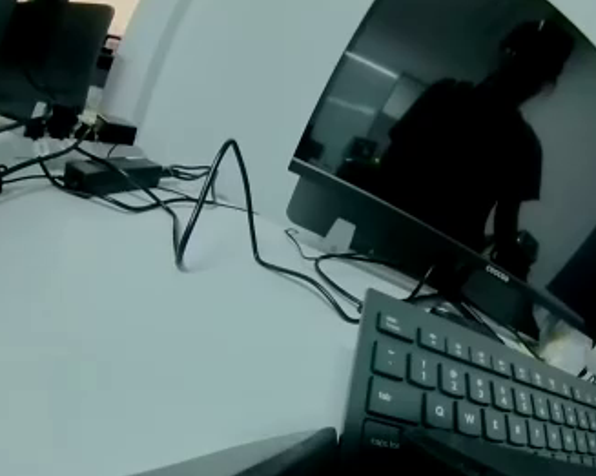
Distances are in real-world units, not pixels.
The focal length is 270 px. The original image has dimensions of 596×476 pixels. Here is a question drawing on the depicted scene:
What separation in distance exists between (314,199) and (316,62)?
27.0 centimetres

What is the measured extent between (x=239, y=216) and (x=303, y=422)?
13.46 inches

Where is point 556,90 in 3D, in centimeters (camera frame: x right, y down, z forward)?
(30.6, -21.1, 24.4)

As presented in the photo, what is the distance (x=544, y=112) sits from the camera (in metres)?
0.255

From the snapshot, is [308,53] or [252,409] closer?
[252,409]

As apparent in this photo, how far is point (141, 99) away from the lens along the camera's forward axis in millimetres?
549

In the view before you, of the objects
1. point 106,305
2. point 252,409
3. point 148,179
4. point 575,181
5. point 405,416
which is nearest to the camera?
point 405,416

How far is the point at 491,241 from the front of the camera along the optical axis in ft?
1.008

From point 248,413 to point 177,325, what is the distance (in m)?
0.083

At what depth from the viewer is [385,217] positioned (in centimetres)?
32.9

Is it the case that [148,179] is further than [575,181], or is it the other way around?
[148,179]

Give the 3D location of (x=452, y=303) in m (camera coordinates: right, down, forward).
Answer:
(0.255, 0.103, 0.397)

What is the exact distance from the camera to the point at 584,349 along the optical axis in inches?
12.25

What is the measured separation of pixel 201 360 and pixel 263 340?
5.2 centimetres

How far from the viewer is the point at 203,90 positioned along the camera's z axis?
534 millimetres

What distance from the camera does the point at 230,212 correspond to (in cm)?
44.2

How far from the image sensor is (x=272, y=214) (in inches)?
21.21

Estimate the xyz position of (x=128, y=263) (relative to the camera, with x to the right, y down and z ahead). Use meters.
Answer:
(-0.148, 0.017, 0.232)

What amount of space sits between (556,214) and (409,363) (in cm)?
35.8

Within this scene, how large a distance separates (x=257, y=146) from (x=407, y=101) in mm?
315

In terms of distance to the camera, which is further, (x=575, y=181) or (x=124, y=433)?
(x=575, y=181)

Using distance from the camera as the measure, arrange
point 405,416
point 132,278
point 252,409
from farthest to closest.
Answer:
1. point 132,278
2. point 252,409
3. point 405,416

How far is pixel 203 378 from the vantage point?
15.4 centimetres
